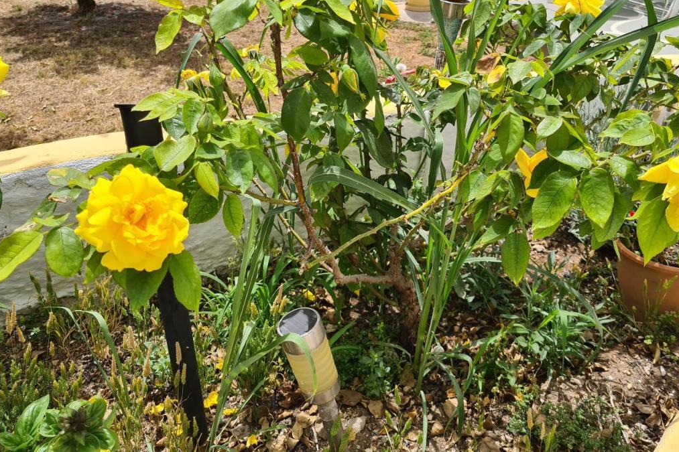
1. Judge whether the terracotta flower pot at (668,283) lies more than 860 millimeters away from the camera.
yep
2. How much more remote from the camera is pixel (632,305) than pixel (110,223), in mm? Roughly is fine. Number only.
681
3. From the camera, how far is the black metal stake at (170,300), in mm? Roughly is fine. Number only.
999
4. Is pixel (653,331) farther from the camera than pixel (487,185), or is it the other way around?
pixel (653,331)
